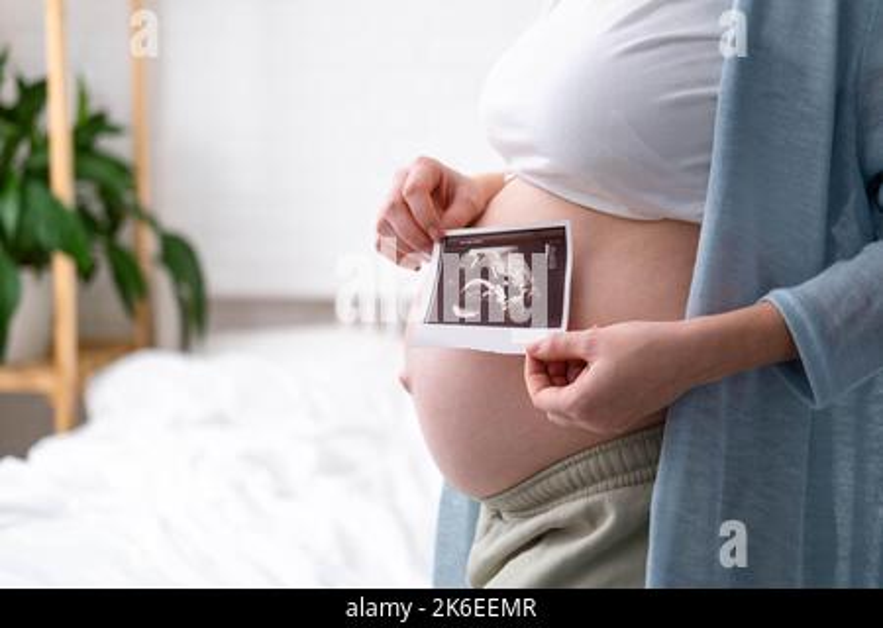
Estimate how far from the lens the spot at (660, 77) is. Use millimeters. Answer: around 1046 mm
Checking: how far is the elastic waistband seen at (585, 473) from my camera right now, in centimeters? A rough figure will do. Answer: around 108 cm
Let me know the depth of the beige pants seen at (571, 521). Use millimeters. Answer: around 1089 mm
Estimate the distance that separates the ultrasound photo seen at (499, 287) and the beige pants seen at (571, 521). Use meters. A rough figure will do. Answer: around 0.17 m
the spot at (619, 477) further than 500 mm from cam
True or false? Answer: true
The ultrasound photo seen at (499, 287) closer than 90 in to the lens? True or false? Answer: true
